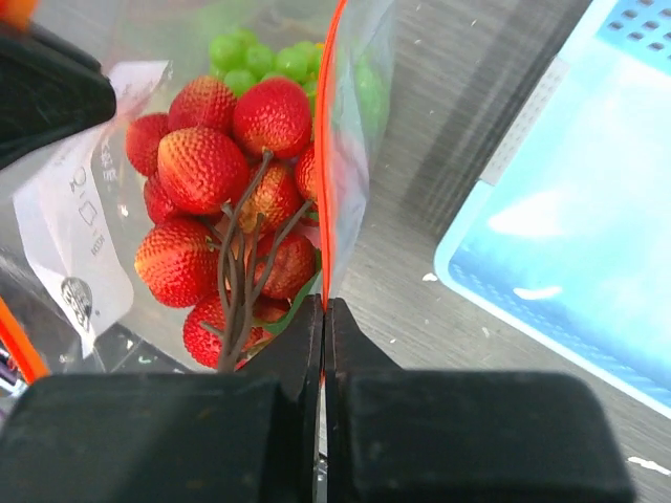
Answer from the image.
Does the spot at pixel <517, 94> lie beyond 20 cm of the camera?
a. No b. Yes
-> b
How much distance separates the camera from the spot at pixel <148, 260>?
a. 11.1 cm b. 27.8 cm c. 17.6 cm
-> c
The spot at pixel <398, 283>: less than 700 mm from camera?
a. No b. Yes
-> b
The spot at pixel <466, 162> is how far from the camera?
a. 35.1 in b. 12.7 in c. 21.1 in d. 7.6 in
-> b
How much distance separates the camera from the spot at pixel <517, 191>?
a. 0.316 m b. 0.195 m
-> a
